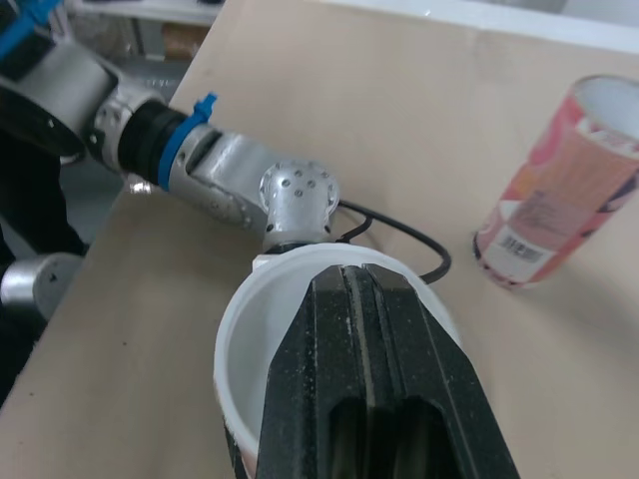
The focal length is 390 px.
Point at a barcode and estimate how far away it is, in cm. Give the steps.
Position in the image: (511, 244)
Opposite edges: (503, 240), (538, 259)
Span in the image = sqrt((538 - 503)**2 + (259 - 240)**2) = 40 px
Actual span ~ 2.7 cm
Distance from the camera = focal length * actual span / span in the image = 390 * 2.7 / 40 = 26.3 cm
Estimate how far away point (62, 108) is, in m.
0.241
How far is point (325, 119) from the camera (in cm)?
40.3
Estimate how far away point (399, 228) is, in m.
0.321
